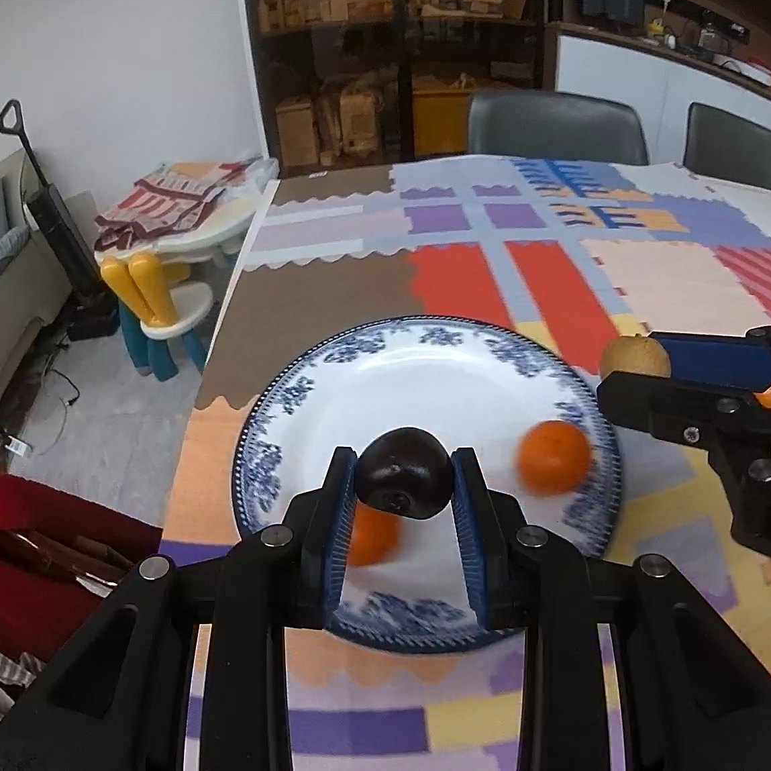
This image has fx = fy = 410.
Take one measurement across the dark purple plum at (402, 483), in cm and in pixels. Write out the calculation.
True size: about 2.6 cm
Opposite edges: (395, 514), (416, 428)
Apparent size = sqrt((416 - 395)^2 + (514 - 428)^2) = 89 px
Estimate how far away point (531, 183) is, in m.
0.511
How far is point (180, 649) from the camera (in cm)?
5.5
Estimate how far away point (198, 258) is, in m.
1.023
